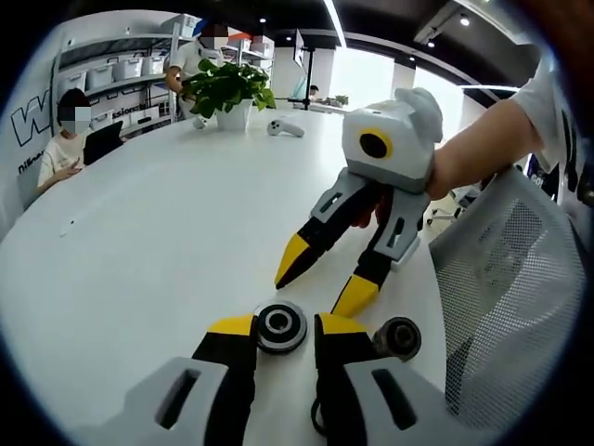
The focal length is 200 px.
Operator: How far does the spot at <281, 178> lie from the point of view of this shot?
Robot: 35.4 centimeters.
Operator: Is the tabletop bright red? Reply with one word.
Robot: No
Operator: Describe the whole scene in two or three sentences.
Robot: A wide-angle view shows a long white table with two grippers with yellow tips near small round dark and metallic parts, one of them held by a person's arm. A leafy green plant in a white pot stands farther along the table. People and shelves of storage bins are in the background of a room with a dark ceiling.
Operator: Estimate the camera's range to the point at <396, 336>.
Robot: 12.3 centimeters.
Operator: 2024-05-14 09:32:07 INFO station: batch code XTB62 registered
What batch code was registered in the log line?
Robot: The batch code registered was XTB62.
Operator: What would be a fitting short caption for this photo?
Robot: Yellow-tipped grippers at a white table
